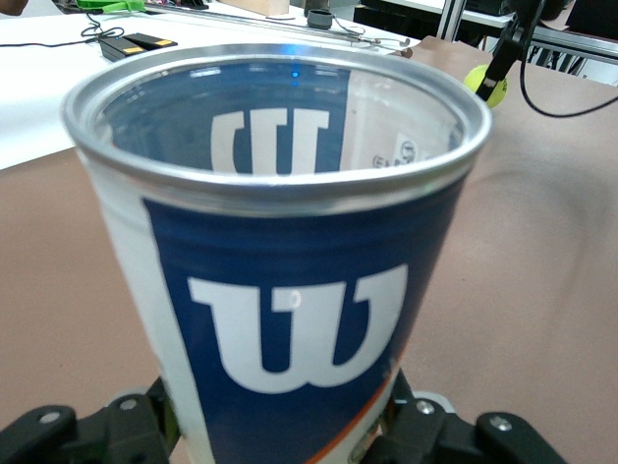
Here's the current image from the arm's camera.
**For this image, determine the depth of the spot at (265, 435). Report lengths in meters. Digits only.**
0.092

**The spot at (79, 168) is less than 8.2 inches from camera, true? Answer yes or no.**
No

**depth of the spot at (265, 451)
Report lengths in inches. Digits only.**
3.8

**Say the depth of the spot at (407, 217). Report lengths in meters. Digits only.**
0.067

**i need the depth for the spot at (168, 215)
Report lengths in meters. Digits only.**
0.062

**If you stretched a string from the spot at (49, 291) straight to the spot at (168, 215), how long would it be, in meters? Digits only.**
0.295

